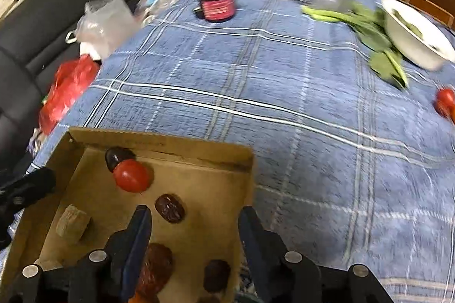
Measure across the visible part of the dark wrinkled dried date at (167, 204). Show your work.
Physical size: about 2.7 cm
Opposite edges: (160, 195), (180, 221)
Size in pixels = sqrt((180 - 160)^2 + (221 - 195)^2) = 33 px
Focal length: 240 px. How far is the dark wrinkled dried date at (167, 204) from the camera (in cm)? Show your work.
Depth = focal length * physical size / size in pixels = 240 * 2.7 / 33 = 19.6 cm
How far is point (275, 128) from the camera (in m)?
0.222
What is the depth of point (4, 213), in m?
0.091
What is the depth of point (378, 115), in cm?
19.9
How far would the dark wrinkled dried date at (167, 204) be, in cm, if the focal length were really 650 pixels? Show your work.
Depth = focal length * physical size / size in pixels = 650 * 2.7 / 33 = 53.2 cm
